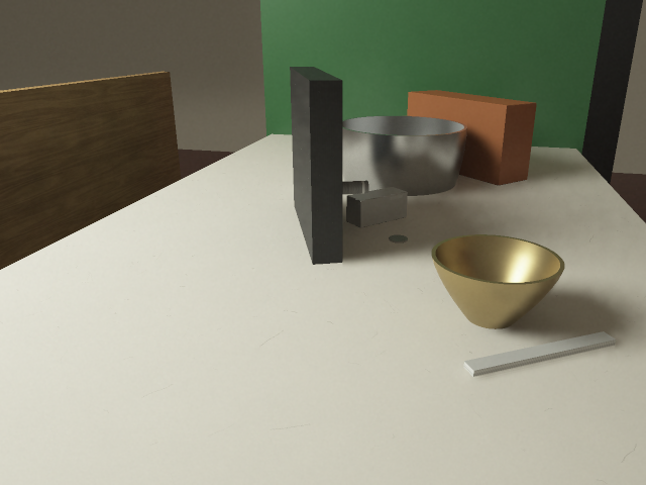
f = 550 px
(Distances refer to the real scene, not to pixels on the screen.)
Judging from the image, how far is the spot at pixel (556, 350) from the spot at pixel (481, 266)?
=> approximately 0.102m
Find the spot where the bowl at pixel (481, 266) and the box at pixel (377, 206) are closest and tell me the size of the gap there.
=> approximately 0.185m
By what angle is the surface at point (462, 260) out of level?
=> approximately 61 degrees
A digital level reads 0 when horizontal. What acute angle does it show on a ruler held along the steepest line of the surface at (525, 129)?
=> approximately 90 degrees
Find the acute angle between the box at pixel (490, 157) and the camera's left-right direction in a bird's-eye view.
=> approximately 58 degrees
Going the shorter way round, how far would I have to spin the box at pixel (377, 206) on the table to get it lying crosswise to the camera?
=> approximately 33 degrees
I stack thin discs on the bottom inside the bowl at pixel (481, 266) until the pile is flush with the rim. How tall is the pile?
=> approximately 0.046m
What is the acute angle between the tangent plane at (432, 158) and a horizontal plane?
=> approximately 85 degrees
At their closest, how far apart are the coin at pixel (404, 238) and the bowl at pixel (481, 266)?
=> approximately 0.134m
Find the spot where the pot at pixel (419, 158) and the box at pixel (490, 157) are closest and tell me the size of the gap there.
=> approximately 0.010m
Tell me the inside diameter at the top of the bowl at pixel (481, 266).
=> approximately 0.093m
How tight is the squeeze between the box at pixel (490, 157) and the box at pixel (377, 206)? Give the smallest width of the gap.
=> approximately 0.215m
